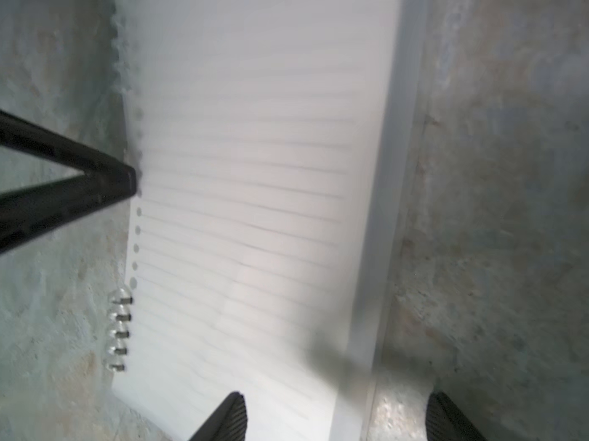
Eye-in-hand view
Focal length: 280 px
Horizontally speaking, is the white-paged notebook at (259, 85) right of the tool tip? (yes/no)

No.

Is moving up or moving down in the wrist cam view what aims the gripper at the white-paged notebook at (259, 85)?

up

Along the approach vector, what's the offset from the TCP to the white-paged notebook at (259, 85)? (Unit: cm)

7.3

